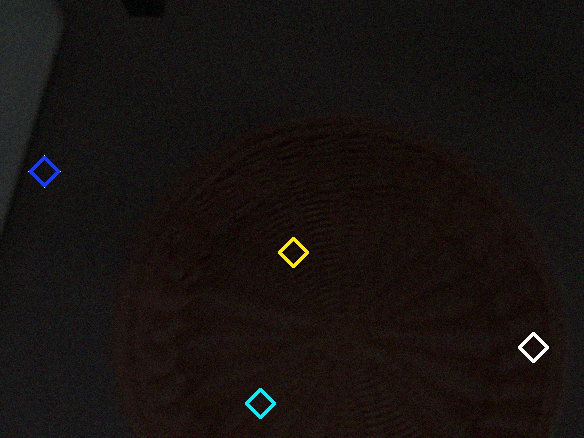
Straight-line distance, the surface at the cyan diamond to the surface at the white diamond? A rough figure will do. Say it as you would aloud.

Nineteen centimetres

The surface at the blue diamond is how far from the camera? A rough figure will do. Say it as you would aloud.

Fifty-five centimetres

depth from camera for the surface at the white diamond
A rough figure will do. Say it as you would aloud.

Fifty-one centimetres

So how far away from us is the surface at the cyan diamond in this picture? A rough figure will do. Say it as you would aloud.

Fifty-one centimetres

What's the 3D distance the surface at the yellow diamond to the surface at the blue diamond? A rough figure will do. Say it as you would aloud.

Nineteen centimetres

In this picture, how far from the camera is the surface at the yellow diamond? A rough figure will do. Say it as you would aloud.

Fifty-four centimetres

